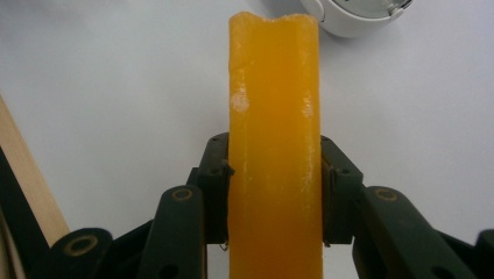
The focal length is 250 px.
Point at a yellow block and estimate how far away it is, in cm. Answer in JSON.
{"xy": [275, 219], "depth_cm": 7.7}
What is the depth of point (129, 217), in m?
0.200
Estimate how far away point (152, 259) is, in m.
0.048
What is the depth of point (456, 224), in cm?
19.5
